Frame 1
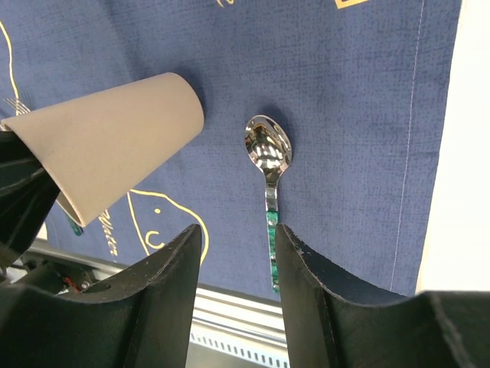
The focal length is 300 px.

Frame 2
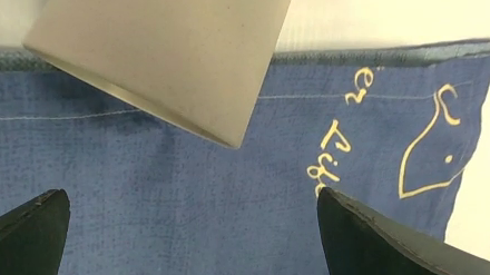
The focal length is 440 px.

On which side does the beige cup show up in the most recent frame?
left
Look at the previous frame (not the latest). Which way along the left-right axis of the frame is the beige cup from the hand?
left
